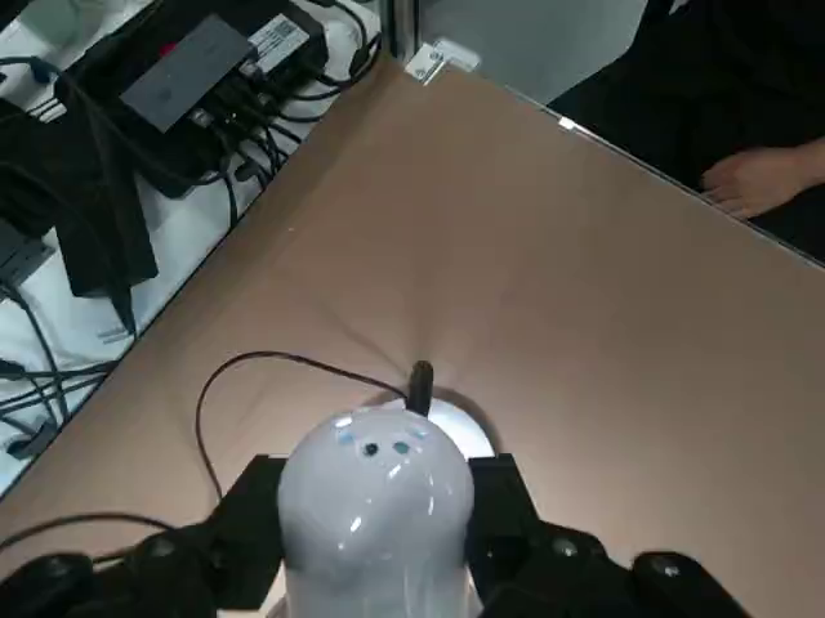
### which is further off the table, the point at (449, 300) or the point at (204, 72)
The point at (204, 72) is higher.

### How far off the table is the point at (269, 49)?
It's 0.047 metres up.

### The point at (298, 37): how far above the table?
Its height is 0.042 metres.

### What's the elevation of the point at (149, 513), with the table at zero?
It's 0.000 metres up.

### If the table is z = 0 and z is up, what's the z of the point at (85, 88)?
It's 0.064 metres up.

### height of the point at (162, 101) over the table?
It's 0.069 metres up.

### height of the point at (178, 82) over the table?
It's 0.069 metres up.

